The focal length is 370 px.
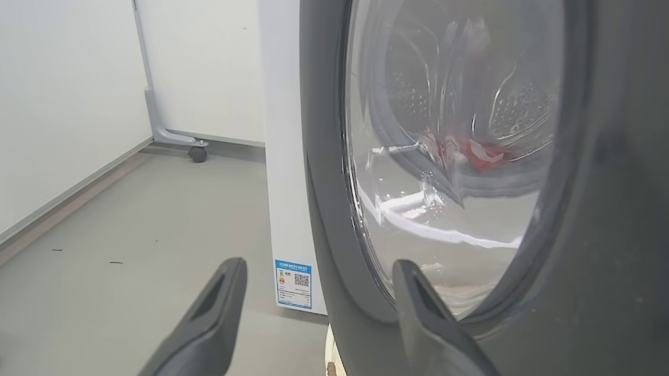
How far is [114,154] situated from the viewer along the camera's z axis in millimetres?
991

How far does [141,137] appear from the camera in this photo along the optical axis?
1.100 metres

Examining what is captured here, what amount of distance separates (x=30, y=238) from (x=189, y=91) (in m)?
0.557

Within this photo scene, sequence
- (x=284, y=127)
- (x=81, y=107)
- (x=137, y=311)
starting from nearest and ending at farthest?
(x=284, y=127)
(x=137, y=311)
(x=81, y=107)

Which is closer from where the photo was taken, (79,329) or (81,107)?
(79,329)

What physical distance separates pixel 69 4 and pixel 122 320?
687 millimetres

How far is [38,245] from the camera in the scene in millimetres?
777

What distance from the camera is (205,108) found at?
1.094 m

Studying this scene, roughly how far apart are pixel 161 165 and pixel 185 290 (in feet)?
1.934

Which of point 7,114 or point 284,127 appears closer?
point 284,127

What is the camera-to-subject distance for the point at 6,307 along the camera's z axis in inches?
24.45

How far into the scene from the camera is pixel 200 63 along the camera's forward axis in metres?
1.024

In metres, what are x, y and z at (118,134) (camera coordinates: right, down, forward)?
(-0.596, -0.146, 0.993)

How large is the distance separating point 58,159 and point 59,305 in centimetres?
35.4

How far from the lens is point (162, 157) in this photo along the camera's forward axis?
46.72 inches

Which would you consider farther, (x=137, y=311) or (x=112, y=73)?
(x=112, y=73)

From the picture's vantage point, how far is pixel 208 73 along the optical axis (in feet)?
3.388

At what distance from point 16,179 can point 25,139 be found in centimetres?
8.5

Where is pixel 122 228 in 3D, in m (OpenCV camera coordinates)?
(-0.505, 0.098, 0.846)

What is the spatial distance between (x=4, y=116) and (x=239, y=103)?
0.545 meters

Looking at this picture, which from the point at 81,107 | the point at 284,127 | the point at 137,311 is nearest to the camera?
the point at 284,127

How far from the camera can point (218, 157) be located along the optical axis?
120.3cm

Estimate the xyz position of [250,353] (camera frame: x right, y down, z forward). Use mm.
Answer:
(-134, 270, 567)
